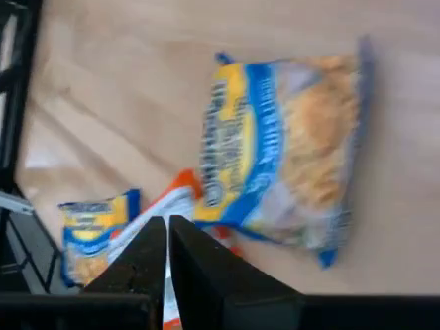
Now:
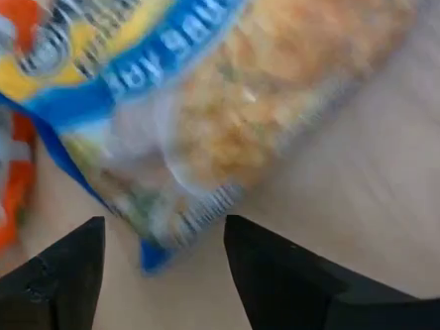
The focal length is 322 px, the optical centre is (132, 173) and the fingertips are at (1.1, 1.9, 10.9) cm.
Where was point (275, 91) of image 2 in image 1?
[323, 155]
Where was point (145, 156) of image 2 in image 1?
[287, 213]
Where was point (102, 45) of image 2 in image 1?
[237, 175]
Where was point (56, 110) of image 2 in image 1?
[236, 215]
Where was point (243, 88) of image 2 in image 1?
[309, 162]
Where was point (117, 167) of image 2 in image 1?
[279, 224]
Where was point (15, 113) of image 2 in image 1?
[216, 227]
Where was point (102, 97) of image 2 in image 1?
[252, 198]
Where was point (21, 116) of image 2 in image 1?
[219, 227]
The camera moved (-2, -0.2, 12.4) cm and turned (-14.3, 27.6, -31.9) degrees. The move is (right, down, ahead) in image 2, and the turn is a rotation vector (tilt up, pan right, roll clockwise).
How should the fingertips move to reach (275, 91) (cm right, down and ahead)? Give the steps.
Same point in image 1: (323, 155)
Lens distortion: small
Without the rotation = (323, 155) rotated by (14.3, -27.6, 31.9) degrees = (161, 135)
Disparity in x = 161 - 275 = -114 px
Pixels from centre = 161 - 132 = 29 px
Depth = (focal length · move right - pixels from centre · move ahead) / disparity = (322 · (-2) - 29 · 12.4) / (-114) = (-644 - 359.6) / (-114) = -1003.6 / (-114) = 8.8 cm
Right of the camera = (x - centre x) · depth / focal length = (275 - 132) · 8.8 / 322 = 3.9 cm
Down from the camera = (y - centre y) · depth / focal length = (91 - 173) · 8.8 / 322 = -2.2 cm
From the fingertips = (right, down, depth) - fingertips = (3.9, -2.2, 8.8) - (1.1, 1.9, 10.9) = (2.8, -4.1, -2.1) cm
Between the fingers? no
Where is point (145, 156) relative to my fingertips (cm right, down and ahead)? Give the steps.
Same point in image 1: (287, 213)
Lens distortion: small
Without the rotation = (287, 213) rotated by (14.3, -27.6, 31.9) degrees = (109, 163)
Disparity in x = 109 - 145 = -36 px
Pixels from centre = 109 - 132 = -23 px
Depth = (focal length · move right - pixels from centre · move ahead) / disparity = (322 · (-2) - (-23) · 12.4) / (-36) = (-644 - (-285.2)) / (-36) = -358.8 / (-36) = 10.0 cm
Right of the camera = (x - centre x) · depth / focal length = (145 - 132) · 10.0 / 322 = 0.4 cm
Down from the camera = (y - centre y) · depth / focal length = (156 - 173) · 10.0 / 322 = -0.5 cm
From the fingertips = (right, down, depth) - fingertips = (0.4, -0.5, 10.0) - (1.1, 1.9, 10.9) = (-0.7, -2.4, -0.9) cm
Between the fingers? no
